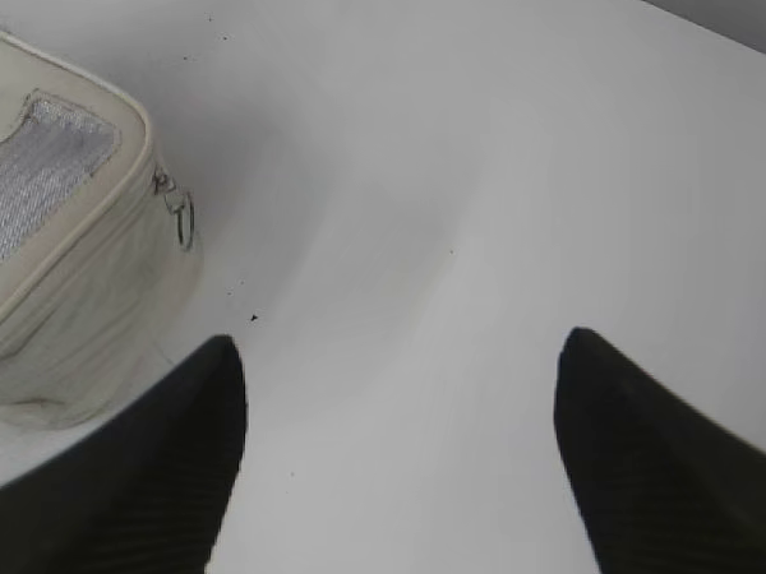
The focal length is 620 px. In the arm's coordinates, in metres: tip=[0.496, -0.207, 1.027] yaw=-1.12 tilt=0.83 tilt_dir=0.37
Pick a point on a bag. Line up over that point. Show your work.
Bag: pixel (77, 264)
Where the gripper would land: (357, 469)
Error right in the picture ~ -0.108 m
Error up in the picture ~ 0.063 m
Picture right, in the arm's axes = (cos(yaw), sin(yaw)) = (cos(-1.12), sin(-1.12)) = (0.436, -0.900)
Picture up, in the arm's axes = (-sin(yaw), cos(yaw)) = (0.900, 0.436)
Move = error right * picture right + error up * picture up = -0.108 * (0.436, -0.900) + 0.063 * (0.900, 0.436) = (0.010, 0.125) m
Goal = tip + move = (0.496, -0.207) + (0.010, 0.125) = (0.506, -0.082) m
Distance to move = sqrt(0.010**2 + 0.125**2) = 0.125 m
Lined up to begin with (within 0.02 m)? 0.125 >= 0.02, so no
